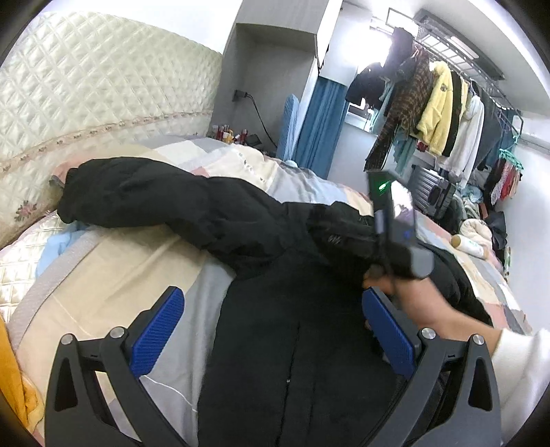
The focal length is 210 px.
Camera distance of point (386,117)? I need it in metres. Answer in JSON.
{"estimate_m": 1.29}
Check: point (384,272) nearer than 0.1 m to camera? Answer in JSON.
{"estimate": false}
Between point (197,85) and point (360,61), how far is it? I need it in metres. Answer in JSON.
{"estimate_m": 1.70}
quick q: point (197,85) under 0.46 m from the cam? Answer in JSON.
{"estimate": false}
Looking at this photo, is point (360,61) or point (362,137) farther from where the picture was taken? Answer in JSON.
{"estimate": "point (362,137)"}
